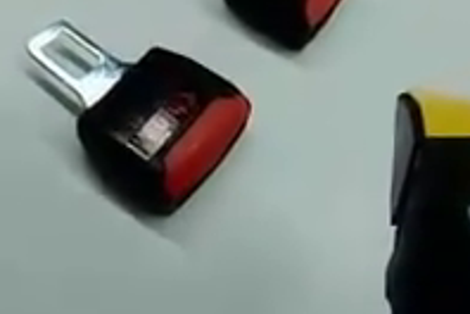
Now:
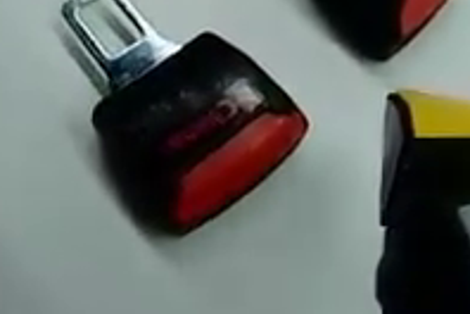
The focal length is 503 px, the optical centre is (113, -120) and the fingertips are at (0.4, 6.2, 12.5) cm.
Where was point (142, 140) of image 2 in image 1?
[121, 139]
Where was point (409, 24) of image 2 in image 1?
[314, 18]
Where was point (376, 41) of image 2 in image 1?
[290, 36]
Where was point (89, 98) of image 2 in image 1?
[63, 115]
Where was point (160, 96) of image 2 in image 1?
[129, 102]
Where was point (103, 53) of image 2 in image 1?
[69, 79]
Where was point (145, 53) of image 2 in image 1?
[107, 72]
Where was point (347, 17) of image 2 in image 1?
[263, 21]
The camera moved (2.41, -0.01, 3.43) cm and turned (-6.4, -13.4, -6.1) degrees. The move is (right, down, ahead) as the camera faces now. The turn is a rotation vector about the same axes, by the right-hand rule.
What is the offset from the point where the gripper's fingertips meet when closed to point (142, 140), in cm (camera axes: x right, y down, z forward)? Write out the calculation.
Same point in image 1: (121, 139)
Lens distortion: too large to triangulate
Depth ~ 12.3 cm
Right of the camera ~ 0.8 cm
Down from the camera ~ 7.0 cm
From the fingertips = (right, down, depth) - fingertips = (0.8, 7.0, 12.3) - (0.4, 6.2, 12.5) = (0.4, 0.8, -0.2) cm
If I closed now, would that point be between the fingertips? yes
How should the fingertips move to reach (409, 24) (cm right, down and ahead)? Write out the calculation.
Same point in image 1: (314, 18)
Lens distortion: too large to triangulate
Depth ~ 14.5 cm
Right of the camera ~ 10.1 cm
Down from the camera ~ 4.9 cm
From the fingertips = (right, down, depth) - fingertips = (10.1, 4.9, 14.5) - (0.4, 6.2, 12.5) = (9.7, -1.3, 2.0) cm
If I closed now, would that point be between the fingertips? no
